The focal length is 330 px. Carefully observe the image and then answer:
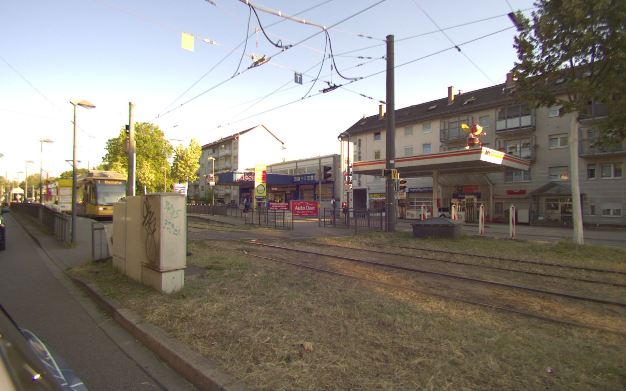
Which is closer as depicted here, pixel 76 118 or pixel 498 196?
pixel 76 118

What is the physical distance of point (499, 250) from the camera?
9.33 m

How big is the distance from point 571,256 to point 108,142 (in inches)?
2917

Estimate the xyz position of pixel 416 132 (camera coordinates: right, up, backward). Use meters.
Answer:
(13.57, 7.50, -40.71)

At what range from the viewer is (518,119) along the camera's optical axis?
31.3m

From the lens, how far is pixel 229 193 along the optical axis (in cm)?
7133

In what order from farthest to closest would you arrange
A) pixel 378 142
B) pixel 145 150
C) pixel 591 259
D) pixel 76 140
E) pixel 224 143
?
pixel 224 143 > pixel 145 150 > pixel 378 142 > pixel 76 140 > pixel 591 259

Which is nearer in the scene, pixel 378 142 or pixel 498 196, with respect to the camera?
pixel 498 196

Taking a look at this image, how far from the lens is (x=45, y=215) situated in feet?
48.5

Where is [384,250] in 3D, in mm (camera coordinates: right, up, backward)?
(2313, -1656, -9871)

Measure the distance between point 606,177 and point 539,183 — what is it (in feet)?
15.4

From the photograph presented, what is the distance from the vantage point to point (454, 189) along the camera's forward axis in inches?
1452

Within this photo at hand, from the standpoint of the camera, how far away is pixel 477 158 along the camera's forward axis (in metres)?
22.2

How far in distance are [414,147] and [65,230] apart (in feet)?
123

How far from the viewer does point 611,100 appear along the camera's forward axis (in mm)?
9201

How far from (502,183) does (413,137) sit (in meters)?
11.6

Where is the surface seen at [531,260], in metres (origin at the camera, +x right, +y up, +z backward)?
(5.51, -1.59, -8.04)

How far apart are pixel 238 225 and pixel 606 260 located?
52.7 ft

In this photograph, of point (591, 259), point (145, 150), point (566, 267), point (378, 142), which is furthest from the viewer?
point (145, 150)

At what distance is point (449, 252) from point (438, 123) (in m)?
33.2

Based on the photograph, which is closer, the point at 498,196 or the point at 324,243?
the point at 324,243

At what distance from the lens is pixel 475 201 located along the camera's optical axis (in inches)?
1063

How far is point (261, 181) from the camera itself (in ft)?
132
